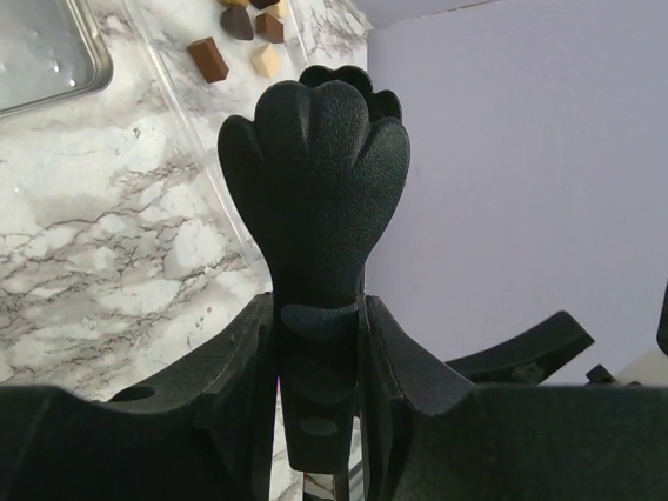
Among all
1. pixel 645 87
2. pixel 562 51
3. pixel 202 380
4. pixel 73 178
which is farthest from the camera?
pixel 562 51

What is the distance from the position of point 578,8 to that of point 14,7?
27.58 inches

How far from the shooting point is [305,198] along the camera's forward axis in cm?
11.0

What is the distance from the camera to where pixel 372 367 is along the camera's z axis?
0.089m

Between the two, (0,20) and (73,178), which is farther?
(73,178)

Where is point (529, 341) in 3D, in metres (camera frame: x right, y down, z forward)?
(0.096, 0.044, 0.223)

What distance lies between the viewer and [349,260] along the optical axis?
0.391 ft

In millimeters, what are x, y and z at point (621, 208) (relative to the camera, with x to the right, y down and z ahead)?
(400, -58, 630)

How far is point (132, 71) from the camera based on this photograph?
1.146 feet

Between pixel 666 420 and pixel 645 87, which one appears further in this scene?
pixel 645 87

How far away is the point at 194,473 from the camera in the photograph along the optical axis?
0.191ft

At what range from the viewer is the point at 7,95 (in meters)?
0.269

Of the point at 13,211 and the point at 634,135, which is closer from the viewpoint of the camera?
the point at 13,211

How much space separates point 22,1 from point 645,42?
2.355ft

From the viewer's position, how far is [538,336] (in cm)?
22.4

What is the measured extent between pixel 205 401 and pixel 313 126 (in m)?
0.065

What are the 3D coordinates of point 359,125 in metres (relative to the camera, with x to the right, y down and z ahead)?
(0.006, -0.029, 0.106)

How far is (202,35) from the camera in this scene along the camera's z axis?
1.368 feet

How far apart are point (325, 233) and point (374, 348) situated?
0.033 m

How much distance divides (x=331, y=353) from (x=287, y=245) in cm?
3.6

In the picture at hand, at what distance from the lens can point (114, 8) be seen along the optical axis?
334mm

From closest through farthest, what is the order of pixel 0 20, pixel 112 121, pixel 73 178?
pixel 0 20 < pixel 73 178 < pixel 112 121

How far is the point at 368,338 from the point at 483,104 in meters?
0.701
